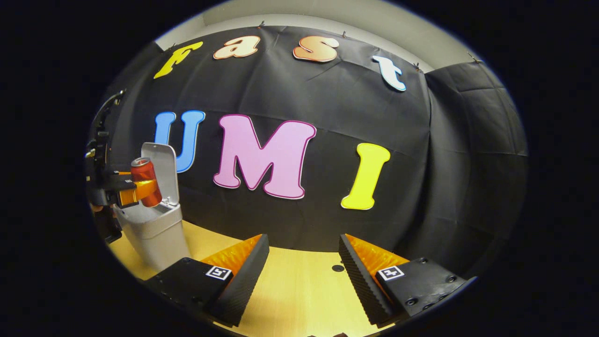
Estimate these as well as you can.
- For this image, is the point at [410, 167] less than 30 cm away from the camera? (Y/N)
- N
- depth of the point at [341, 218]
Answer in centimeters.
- 57.5 cm
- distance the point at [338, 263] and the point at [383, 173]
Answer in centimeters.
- 49.1 cm
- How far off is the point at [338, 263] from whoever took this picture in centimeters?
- 53.9 cm
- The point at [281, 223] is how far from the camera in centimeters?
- 57.1 cm
